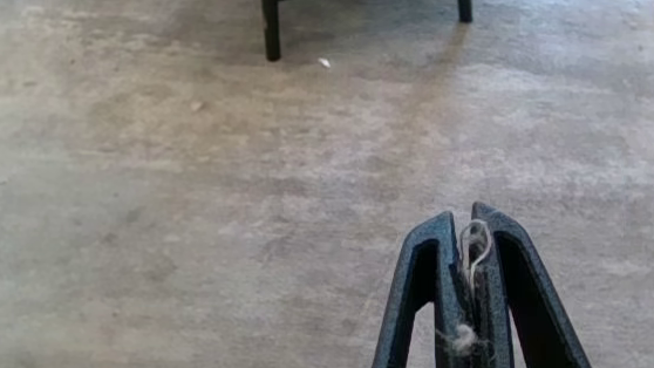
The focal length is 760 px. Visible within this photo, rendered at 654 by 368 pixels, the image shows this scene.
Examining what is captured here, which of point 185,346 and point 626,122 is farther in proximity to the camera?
point 626,122

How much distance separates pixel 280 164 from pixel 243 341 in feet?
1.163

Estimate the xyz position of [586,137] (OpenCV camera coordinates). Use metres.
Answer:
(0.447, -0.079, 1.301)

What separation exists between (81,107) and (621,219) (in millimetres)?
970

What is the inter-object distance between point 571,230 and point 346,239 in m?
0.348

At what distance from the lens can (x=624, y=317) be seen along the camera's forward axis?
3.380 ft

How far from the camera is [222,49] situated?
155.4 cm

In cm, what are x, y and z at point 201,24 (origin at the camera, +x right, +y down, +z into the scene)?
(-25.1, -31.7, 162.5)

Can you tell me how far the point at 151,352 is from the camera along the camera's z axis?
3.491 ft

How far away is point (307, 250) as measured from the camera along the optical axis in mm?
1169

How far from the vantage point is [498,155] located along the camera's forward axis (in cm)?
128.4

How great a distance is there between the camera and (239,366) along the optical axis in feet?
3.397

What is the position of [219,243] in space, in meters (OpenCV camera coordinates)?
(-0.164, 0.094, 1.196)

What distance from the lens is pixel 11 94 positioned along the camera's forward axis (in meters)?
1.502

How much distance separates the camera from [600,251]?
1119 mm

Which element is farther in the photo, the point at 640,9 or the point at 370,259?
the point at 640,9

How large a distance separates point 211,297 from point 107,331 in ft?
0.499

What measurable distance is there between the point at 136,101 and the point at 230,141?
0.216 meters

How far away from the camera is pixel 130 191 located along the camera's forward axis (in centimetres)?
129.3

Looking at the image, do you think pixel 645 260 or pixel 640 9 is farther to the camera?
pixel 640 9

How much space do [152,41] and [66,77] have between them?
183 mm
